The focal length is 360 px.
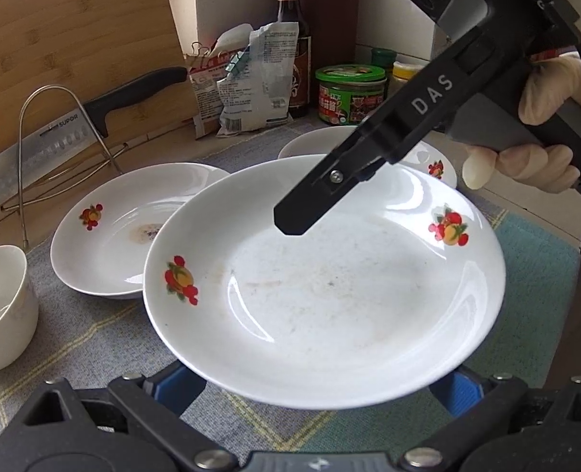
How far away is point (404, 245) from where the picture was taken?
192 millimetres

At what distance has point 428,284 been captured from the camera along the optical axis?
6.63 inches

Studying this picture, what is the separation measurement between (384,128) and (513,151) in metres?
0.093

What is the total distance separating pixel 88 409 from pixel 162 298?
0.234 ft

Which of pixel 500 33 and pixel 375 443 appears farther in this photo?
pixel 375 443

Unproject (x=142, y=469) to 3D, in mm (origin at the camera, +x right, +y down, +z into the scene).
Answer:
(-28, 42, 52)

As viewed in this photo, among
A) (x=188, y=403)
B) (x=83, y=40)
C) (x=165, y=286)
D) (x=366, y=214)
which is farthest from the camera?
(x=83, y=40)

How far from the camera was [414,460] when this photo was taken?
54 mm

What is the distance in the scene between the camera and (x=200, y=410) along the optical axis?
7.38 inches

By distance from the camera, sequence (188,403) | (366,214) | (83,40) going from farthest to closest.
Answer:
(83,40) > (366,214) > (188,403)

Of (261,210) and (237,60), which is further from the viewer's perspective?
(237,60)

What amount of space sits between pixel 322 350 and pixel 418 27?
530 mm

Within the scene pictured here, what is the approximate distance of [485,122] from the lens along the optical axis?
156mm

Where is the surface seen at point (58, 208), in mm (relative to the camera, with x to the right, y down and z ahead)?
(-279, -39, 365)

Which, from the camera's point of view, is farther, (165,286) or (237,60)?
(237,60)

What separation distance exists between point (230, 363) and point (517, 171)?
169 millimetres

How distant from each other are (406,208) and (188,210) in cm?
12.5

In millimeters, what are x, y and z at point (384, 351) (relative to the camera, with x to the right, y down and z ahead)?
(40, 49, 144)

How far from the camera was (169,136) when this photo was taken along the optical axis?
0.503 metres

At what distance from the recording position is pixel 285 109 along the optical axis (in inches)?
19.09

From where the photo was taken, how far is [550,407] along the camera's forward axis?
6.8 cm

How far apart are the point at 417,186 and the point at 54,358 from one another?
276 millimetres

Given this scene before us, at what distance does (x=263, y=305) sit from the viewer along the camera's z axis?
17.1 cm
